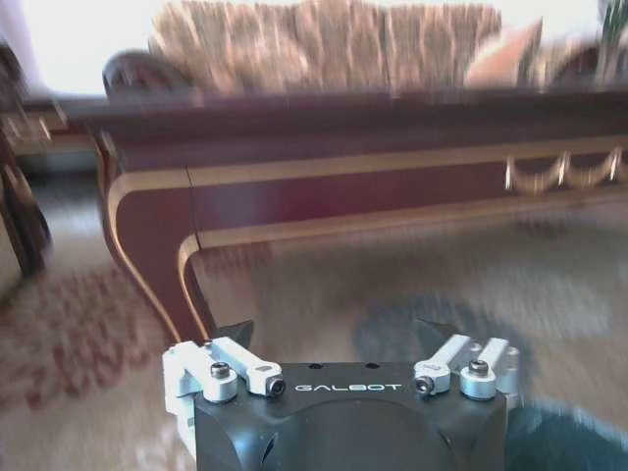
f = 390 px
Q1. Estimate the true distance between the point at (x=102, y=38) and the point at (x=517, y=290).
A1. ~241.9 centimeters.

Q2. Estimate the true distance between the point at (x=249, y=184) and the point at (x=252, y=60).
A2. ~159.2 centimeters.

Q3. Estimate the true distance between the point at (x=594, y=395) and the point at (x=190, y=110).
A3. ~79.3 centimeters.

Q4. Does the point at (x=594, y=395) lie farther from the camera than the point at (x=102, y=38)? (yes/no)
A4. No.

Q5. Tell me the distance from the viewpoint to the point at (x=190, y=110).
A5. ~46.3 centimeters.

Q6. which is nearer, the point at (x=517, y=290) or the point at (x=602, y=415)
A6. The point at (x=602, y=415).

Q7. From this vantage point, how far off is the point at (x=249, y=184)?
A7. ~53.9 centimeters.

